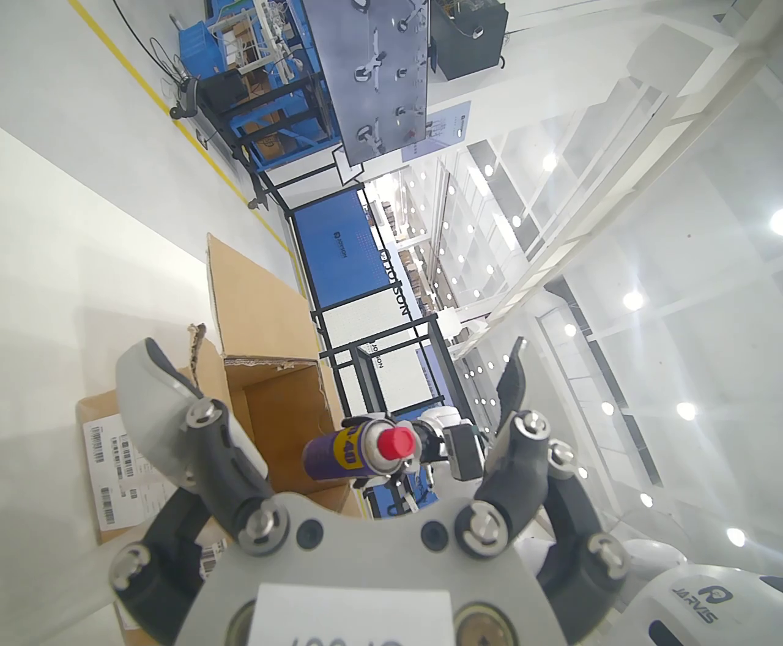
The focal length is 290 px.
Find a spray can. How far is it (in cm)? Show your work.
Position in the image: (374, 447)
Edges: (356, 425), (361, 476)
Size in pixels = √((361 - 356)² + (476 - 425)²) = 51 px
Physical size ≈ 5.6 cm
Depth = focal length × physical size / size in pixels = 290 × 5.6 / 51 = 31.8 cm
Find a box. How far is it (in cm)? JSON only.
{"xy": [295, 411], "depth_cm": 54.4}
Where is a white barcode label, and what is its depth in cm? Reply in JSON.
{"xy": [123, 503], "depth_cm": 23.3}
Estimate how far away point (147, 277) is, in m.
0.40
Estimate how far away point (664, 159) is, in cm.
405.9
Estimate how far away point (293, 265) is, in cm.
351.6
